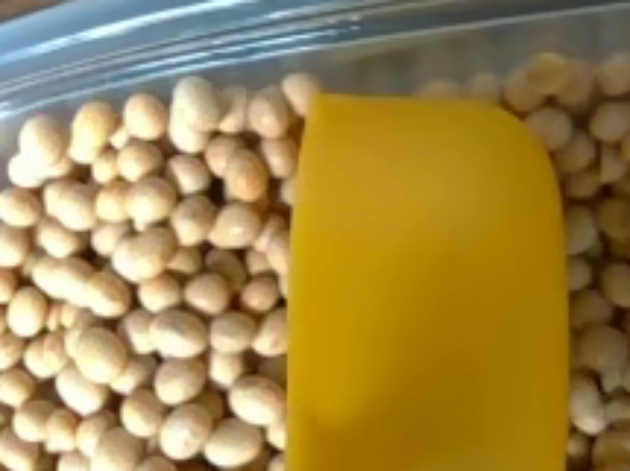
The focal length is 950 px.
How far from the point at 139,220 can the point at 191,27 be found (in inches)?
1.19

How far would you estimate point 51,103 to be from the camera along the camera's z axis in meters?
0.127

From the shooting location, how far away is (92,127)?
0.431ft

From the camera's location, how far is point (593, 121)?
0.412 ft

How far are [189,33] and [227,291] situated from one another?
3.5 centimetres

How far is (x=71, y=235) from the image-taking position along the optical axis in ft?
0.453

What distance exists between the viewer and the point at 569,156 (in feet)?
0.415

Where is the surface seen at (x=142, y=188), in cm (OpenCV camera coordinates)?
(-2.4, -0.6, 13.2)

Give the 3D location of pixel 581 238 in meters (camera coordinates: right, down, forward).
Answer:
(0.035, 0.001, 0.128)

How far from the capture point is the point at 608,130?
124 millimetres

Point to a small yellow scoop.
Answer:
(423,332)

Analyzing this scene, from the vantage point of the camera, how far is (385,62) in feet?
0.413

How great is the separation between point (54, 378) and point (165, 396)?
20mm

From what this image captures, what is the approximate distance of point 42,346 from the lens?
0.139m

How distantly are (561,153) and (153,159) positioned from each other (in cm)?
5.5
